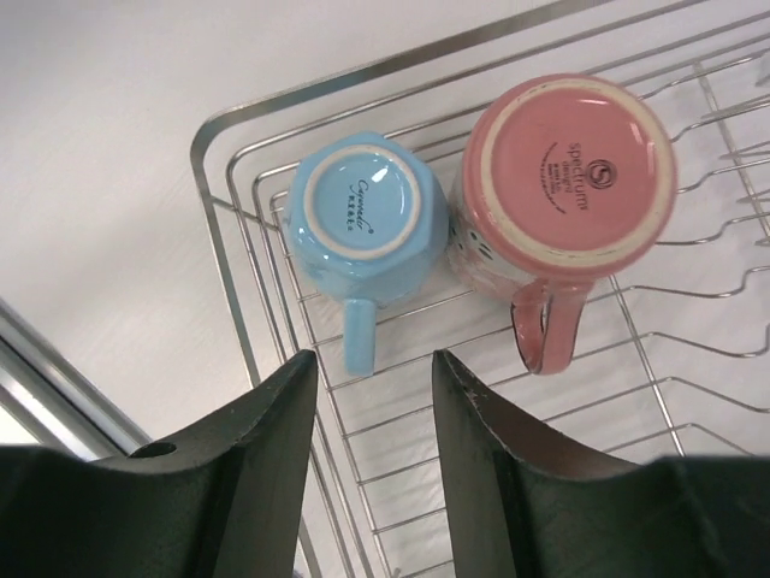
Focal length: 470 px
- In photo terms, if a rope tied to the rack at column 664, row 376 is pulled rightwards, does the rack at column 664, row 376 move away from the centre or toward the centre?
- away from the centre
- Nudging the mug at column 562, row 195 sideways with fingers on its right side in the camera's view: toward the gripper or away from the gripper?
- toward the gripper
